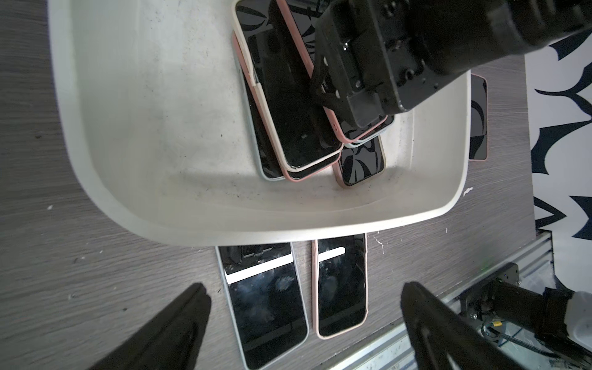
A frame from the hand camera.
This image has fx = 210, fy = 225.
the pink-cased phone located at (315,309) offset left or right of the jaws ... right 1.9 centimeters
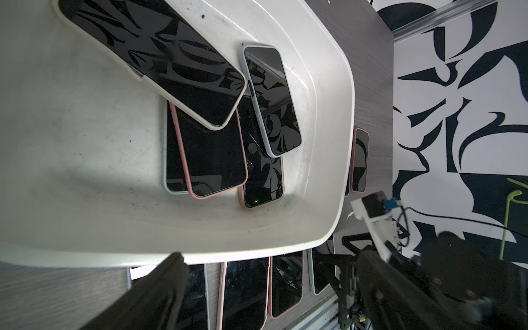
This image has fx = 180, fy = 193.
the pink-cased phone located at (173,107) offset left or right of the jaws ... left 9.5 centimeters
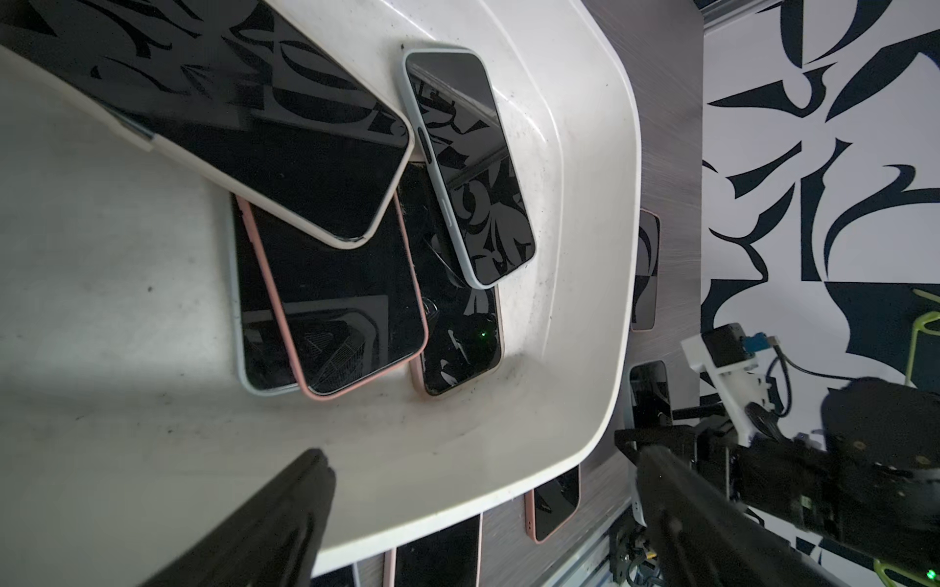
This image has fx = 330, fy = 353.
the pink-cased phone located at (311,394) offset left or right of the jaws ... left 8.1 centimeters
